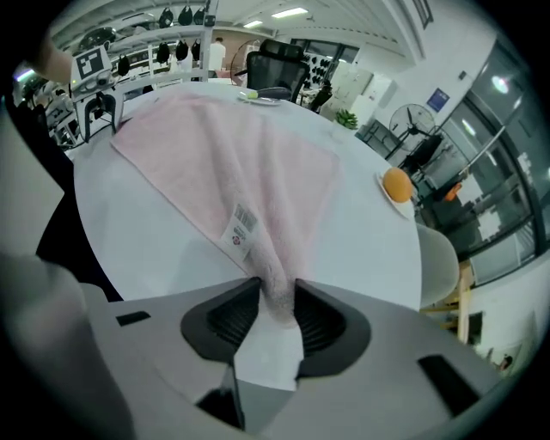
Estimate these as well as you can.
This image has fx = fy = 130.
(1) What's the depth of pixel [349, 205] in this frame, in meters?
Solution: 0.195 m
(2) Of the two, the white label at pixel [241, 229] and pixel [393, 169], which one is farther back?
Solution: pixel [393, 169]
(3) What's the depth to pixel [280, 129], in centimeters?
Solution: 25.8 cm
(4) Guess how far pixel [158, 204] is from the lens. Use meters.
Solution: 0.130 m
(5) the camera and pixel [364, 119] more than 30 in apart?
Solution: yes
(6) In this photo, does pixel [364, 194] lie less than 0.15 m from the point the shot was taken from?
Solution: no
